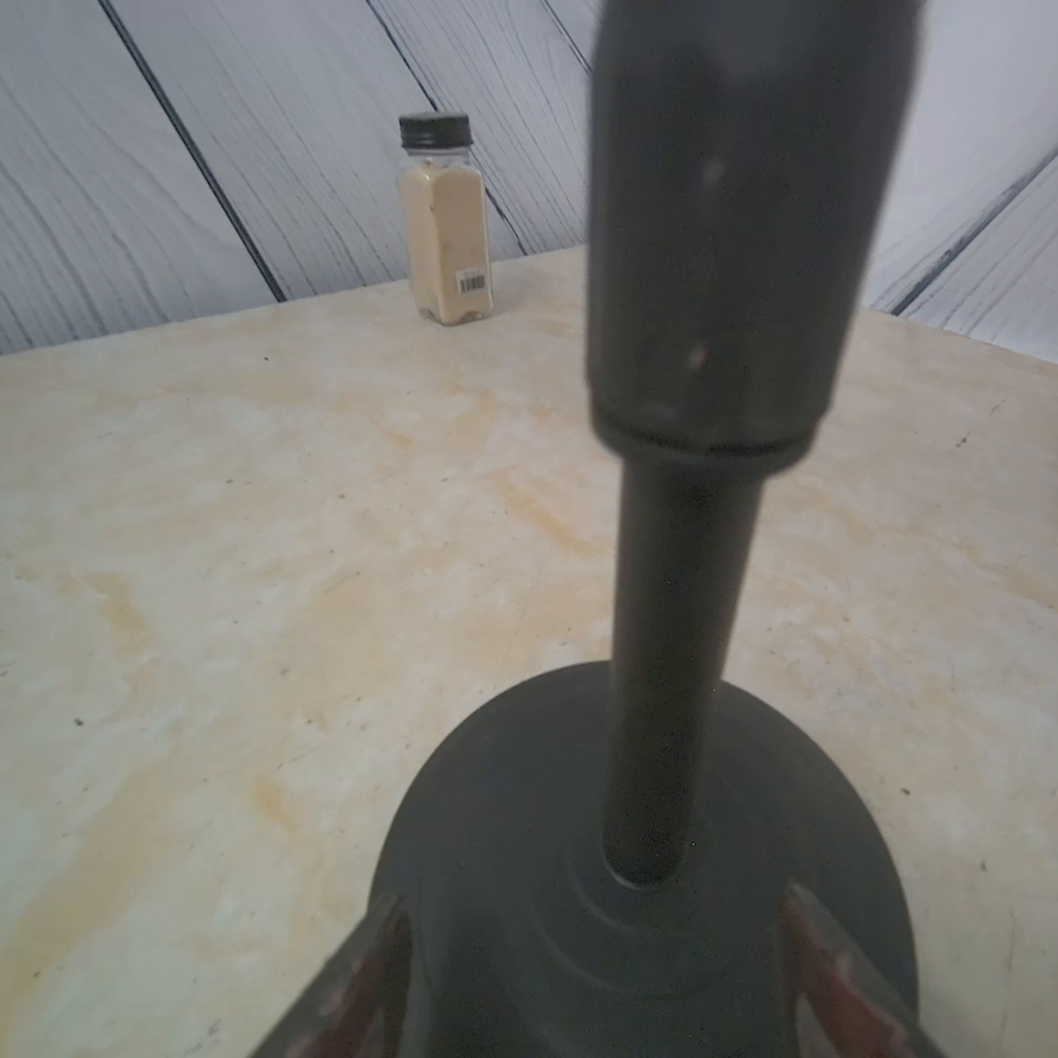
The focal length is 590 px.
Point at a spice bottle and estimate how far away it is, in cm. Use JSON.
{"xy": [438, 174], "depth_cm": 34.6}
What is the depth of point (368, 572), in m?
0.211
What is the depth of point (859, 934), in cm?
11.2
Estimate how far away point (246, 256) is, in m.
0.407
